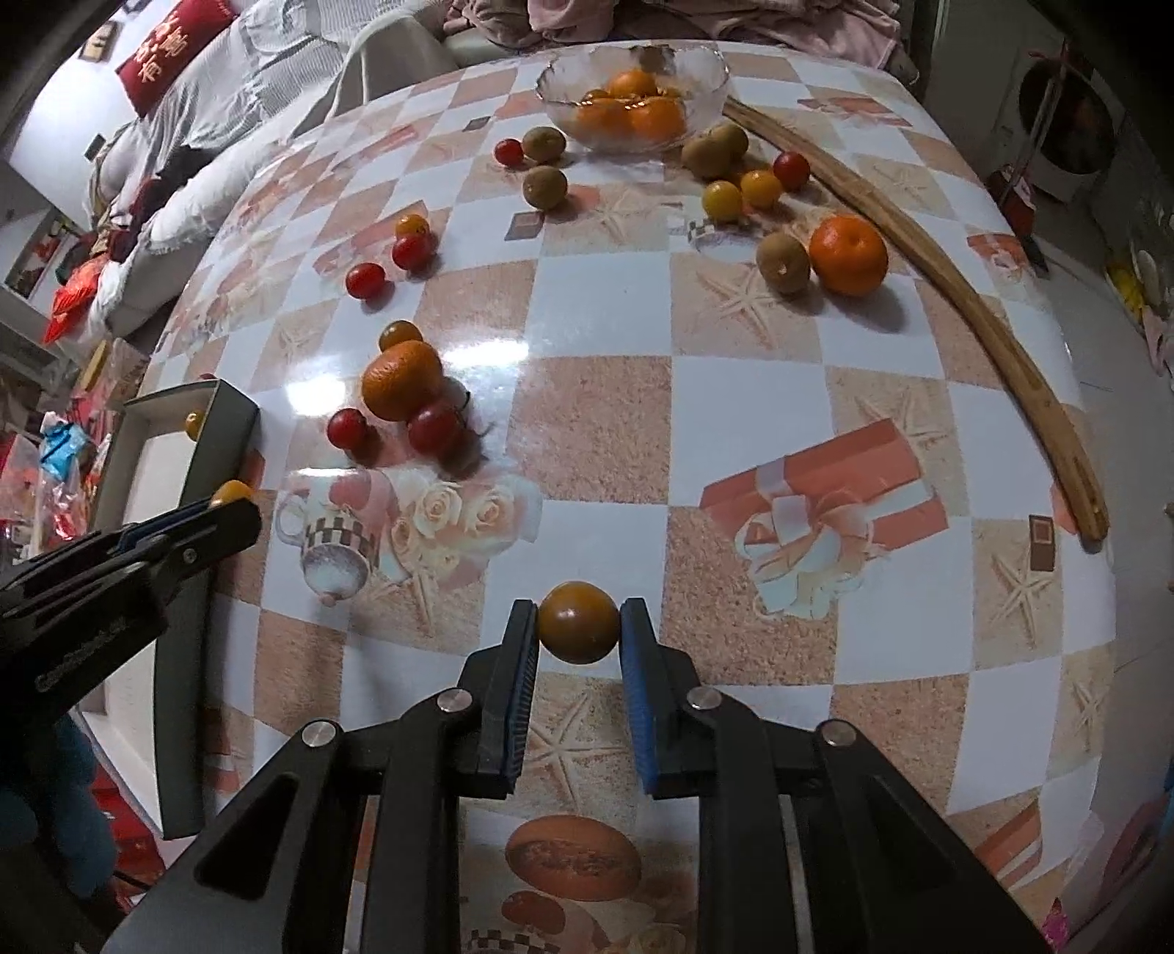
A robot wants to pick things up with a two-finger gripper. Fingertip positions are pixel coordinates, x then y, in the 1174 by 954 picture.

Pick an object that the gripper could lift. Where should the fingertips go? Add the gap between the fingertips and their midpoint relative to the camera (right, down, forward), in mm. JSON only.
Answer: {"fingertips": [[806, 230], [828, 310]], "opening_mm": 54, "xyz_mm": [112, -108, 167]}

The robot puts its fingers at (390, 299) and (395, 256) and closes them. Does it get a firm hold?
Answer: No

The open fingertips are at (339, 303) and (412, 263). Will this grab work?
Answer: No

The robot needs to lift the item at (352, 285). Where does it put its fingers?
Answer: [[347, 332], [387, 248]]

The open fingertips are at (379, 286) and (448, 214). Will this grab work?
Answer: No

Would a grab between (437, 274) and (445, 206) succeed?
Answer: No

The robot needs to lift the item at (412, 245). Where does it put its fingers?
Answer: [[377, 242], [463, 255]]

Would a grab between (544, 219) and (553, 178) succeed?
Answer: Yes

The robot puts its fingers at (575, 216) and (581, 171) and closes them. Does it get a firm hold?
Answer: No

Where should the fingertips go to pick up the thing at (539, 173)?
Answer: [[519, 197], [580, 197]]

